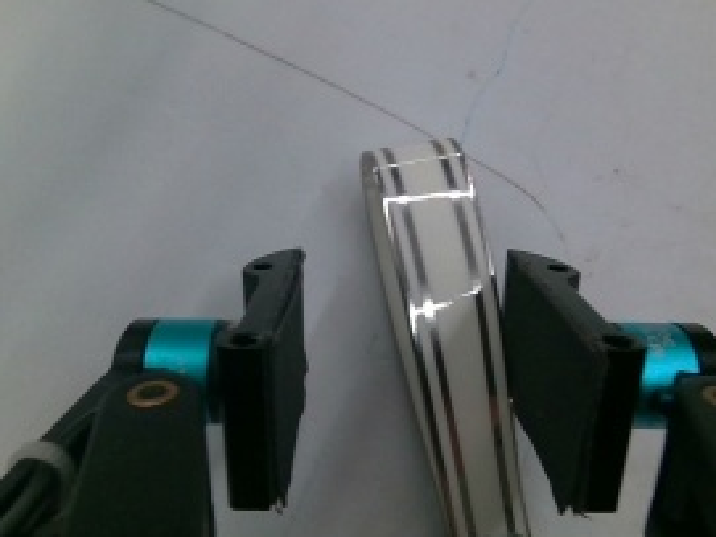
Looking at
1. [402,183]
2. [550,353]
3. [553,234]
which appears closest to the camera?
[550,353]

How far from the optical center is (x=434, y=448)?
3.92 inches

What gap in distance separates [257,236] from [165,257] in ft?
0.061

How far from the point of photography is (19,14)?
118mm

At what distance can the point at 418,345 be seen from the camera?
0.322 ft

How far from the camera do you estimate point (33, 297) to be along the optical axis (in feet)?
0.354

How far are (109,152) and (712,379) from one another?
11.0 centimetres

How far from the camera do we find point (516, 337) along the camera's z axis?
0.295ft

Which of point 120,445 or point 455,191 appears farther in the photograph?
point 455,191

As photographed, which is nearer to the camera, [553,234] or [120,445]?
[120,445]

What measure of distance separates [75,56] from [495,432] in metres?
0.111

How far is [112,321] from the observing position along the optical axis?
10.9 cm

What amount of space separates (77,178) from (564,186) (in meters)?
0.101

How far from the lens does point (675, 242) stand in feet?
0.409

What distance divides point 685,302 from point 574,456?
0.066 metres

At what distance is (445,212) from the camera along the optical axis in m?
0.101

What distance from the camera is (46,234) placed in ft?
0.363

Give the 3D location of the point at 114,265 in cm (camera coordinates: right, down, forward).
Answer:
(-4.7, -0.1, 11.1)

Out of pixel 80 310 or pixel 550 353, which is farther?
pixel 80 310

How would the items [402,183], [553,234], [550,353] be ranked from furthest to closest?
[553,234] → [402,183] → [550,353]

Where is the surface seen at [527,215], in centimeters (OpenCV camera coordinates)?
(3.6, -1.1, 12.2)

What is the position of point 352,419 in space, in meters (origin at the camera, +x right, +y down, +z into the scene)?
(-0.001, 0.029, 0.110)

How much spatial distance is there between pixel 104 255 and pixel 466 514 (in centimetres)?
8.2
